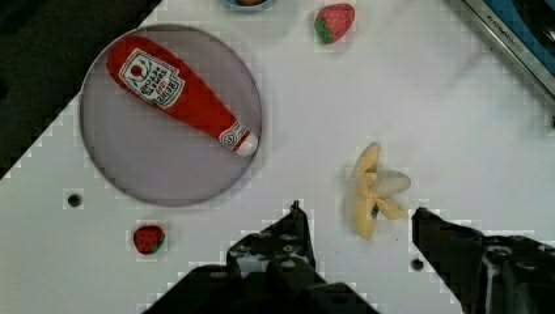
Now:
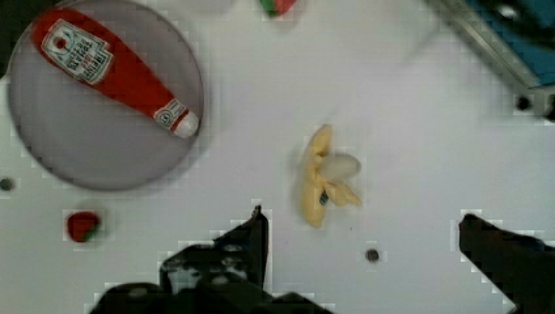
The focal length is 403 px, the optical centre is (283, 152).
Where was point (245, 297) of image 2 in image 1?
on the gripper
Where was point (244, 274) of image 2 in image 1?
on the gripper
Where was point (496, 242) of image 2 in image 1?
on the gripper
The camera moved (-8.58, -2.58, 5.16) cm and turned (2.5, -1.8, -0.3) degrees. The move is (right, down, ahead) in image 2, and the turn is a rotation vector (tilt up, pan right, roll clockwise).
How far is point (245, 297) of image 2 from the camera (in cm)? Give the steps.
Same point in image 1: it moves with the camera, so can't triangulate
Estimated depth ~ 9.3 cm
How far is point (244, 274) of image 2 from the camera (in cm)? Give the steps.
Same point in image 1: it moves with the camera, so can't triangulate
Estimated depth ~ 10.8 cm
